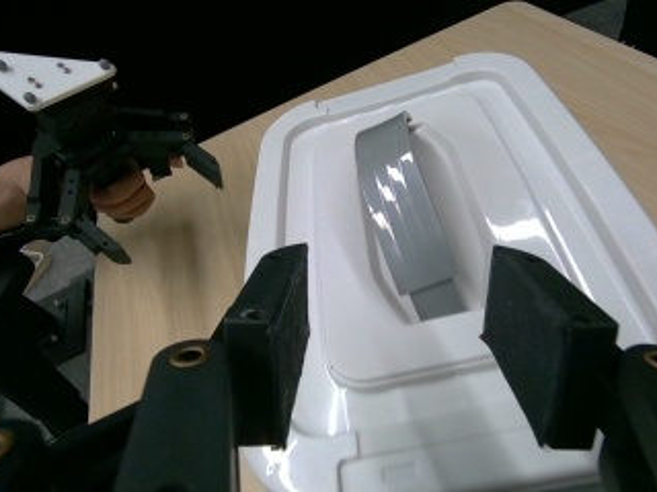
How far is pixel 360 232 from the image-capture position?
210mm

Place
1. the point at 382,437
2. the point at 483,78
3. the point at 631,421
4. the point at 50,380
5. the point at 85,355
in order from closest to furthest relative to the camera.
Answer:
the point at 631,421 < the point at 382,437 < the point at 483,78 < the point at 50,380 < the point at 85,355

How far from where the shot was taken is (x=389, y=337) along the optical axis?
0.168 m

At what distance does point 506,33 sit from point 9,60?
0.504 m

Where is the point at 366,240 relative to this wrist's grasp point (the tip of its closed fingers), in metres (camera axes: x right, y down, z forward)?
(0.002, -0.009, 0.093)

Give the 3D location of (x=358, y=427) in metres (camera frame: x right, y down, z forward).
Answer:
(0.011, 0.063, 0.154)

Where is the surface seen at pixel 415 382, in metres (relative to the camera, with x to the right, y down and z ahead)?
(0.031, 0.049, 0.157)

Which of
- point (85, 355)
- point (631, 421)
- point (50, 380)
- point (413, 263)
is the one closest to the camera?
point (631, 421)

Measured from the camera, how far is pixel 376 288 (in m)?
0.185

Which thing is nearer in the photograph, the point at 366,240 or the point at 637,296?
the point at 637,296

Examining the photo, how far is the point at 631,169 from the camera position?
34.5 centimetres

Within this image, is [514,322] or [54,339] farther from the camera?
[54,339]

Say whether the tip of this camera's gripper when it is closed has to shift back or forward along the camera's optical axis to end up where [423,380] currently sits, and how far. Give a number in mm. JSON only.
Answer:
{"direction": "forward", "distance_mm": 45}

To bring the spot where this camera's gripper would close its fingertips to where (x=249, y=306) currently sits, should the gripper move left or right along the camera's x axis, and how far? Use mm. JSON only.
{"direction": "left", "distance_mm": 29}

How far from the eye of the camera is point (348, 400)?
162mm

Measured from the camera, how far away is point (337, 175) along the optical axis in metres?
0.248

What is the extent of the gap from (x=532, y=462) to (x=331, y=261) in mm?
111

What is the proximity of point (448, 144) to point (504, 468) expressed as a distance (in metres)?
0.160

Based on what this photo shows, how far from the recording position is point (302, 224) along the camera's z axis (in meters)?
0.233

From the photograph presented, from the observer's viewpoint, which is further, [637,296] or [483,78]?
[483,78]

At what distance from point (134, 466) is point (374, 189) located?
6.06 inches

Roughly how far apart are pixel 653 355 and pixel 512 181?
157 mm

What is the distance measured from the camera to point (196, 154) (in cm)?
36.6

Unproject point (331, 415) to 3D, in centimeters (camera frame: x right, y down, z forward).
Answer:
(0.1, 6.1, 16.1)

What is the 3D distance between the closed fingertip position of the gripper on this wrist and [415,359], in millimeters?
61

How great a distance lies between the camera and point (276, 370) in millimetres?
74

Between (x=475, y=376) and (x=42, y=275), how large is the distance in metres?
1.897
